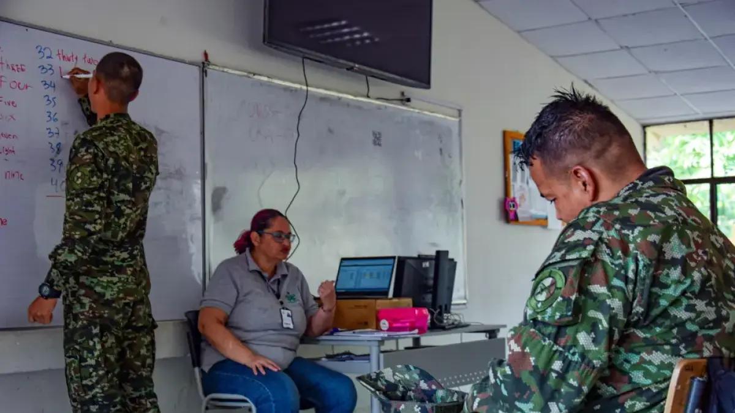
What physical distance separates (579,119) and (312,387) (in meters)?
2.30

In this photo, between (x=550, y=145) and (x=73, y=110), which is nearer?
(x=550, y=145)

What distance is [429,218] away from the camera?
5.09m

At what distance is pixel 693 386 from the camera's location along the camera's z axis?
1.13 m

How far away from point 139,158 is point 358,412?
2180 mm

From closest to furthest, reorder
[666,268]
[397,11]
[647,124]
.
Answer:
[666,268] < [397,11] < [647,124]

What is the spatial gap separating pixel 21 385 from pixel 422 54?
9.18 feet

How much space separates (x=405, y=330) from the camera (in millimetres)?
3549

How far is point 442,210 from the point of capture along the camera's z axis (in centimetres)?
522

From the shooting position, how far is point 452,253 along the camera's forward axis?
5.30 meters

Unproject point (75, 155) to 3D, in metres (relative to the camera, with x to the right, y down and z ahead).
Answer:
(-0.91, -0.16, 2.65)

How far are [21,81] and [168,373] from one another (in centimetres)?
130

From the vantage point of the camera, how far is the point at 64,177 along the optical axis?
3.11 metres

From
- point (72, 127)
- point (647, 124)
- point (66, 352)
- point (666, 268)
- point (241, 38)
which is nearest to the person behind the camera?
point (666, 268)

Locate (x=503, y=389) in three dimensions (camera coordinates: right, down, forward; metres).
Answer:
(0.19, 0.26, 1.21)

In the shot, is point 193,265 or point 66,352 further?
point 193,265

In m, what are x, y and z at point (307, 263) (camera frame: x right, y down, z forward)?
(-0.29, 0.28, 4.17)

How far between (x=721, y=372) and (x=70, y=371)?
2.08 m

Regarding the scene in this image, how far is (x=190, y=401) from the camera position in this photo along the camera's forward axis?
11.7 feet

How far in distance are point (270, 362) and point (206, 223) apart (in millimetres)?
719

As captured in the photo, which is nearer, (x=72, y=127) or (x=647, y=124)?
(x=72, y=127)

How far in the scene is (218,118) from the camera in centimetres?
371

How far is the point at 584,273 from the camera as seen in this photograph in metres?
1.19
